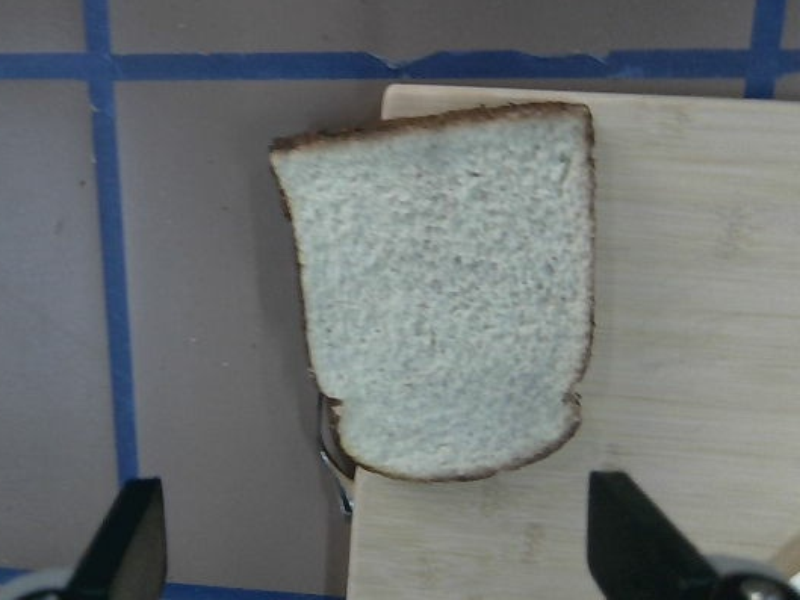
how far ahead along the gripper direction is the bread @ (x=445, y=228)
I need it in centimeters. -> 8 centimeters
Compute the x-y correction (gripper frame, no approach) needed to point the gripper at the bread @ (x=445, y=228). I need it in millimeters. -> 30 millimeters to the right and 52 millimeters up
